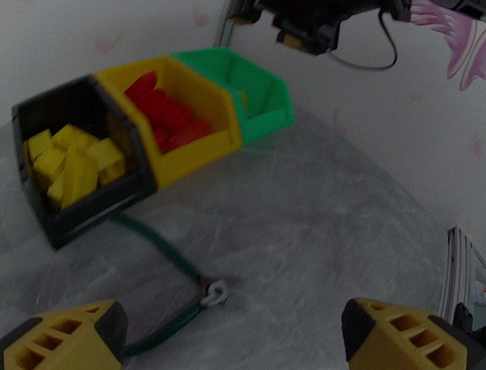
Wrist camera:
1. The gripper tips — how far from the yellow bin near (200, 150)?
~0.206 m
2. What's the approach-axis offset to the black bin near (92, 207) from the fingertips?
~0.111 m
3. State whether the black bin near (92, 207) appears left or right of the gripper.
left
